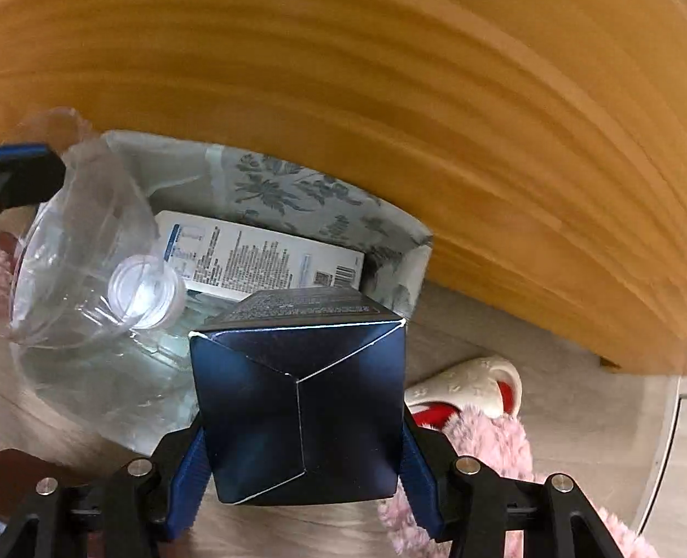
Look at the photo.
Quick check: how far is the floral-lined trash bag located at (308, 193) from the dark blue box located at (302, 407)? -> about 160 mm
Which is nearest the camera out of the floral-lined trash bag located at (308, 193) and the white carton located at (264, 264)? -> the floral-lined trash bag
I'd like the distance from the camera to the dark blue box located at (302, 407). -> about 83 mm
